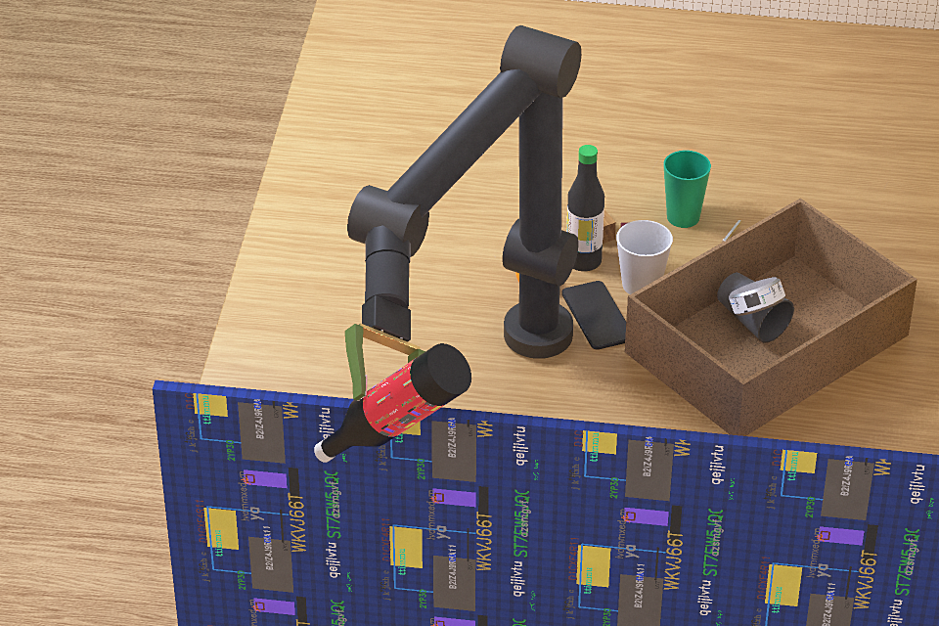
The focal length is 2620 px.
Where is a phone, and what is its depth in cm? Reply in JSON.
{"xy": [596, 314], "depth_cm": 423.4}
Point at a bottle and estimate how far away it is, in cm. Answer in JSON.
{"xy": [587, 210], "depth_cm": 423.8}
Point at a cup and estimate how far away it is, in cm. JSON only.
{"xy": [685, 186], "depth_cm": 433.5}
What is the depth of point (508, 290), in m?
4.289
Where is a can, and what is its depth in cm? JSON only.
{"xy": [757, 296], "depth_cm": 407.1}
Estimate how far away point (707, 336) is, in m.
4.202
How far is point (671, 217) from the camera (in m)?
4.404
